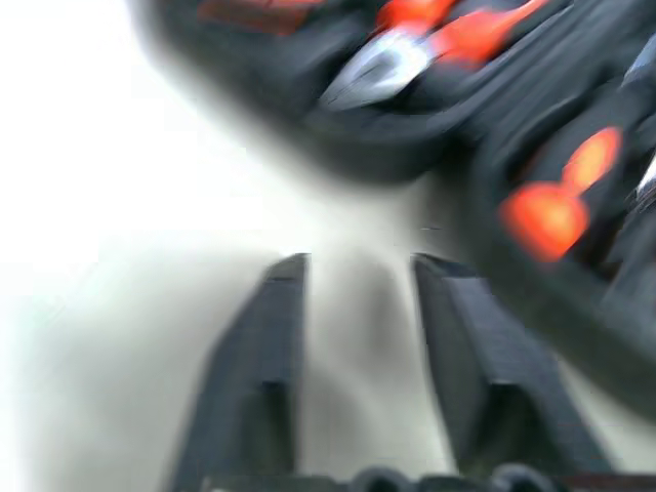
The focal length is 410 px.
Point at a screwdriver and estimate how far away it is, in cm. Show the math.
Position in the image: (575, 174)
Opposite edges: (568, 125), (625, 168)
Span in the image = √((625 - 568)² + (168 - 125)²) = 71 px
True span ≈ 2.0 cm
Depth = focal length × true span / span in the image = 410 × 2.0 / 71 = 11.5 cm
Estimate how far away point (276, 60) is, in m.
0.124
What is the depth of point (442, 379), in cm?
7.4
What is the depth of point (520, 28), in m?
0.139
